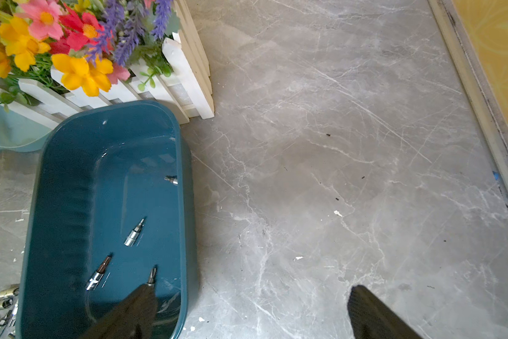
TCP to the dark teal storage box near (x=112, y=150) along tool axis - 21.6 cm.
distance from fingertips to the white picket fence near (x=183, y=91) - 22.8 cm.
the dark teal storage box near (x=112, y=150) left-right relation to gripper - Left.
